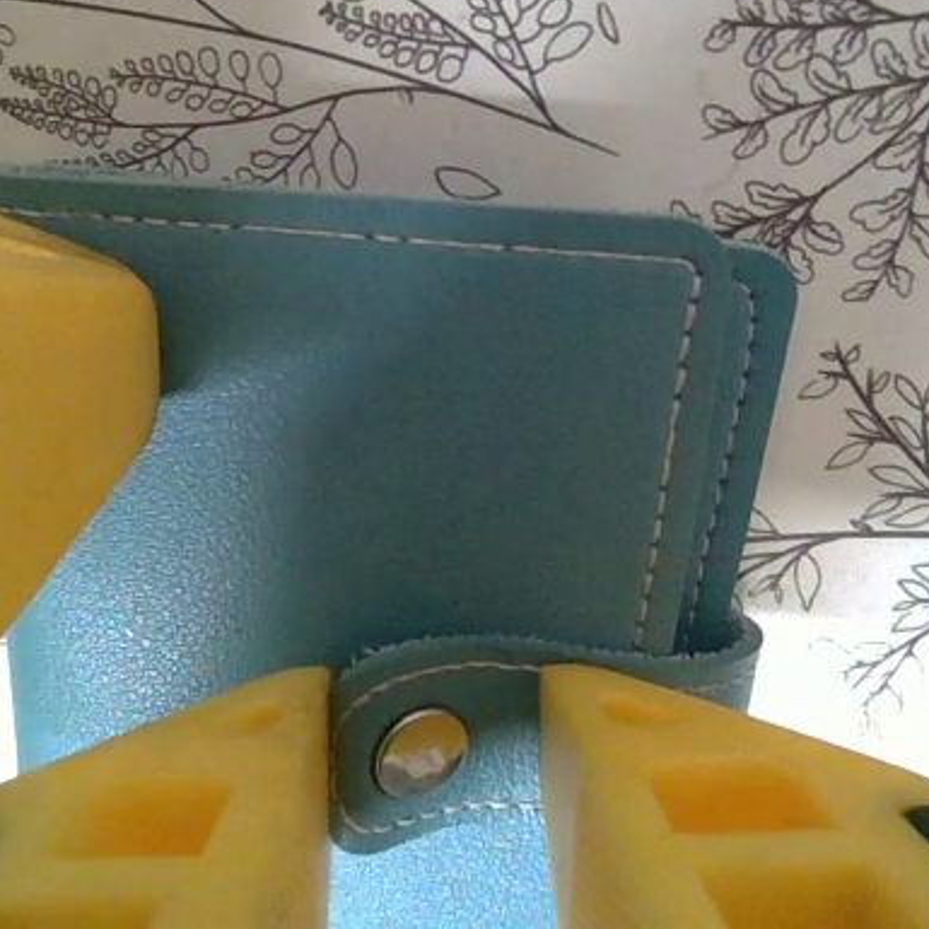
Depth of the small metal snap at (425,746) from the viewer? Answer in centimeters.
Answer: Depth: 8.8 cm.
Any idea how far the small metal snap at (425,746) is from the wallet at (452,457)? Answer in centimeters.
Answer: Roughly 2.8 cm in a straight line.
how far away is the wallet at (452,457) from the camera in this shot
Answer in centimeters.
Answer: 8.5 cm, roughly.
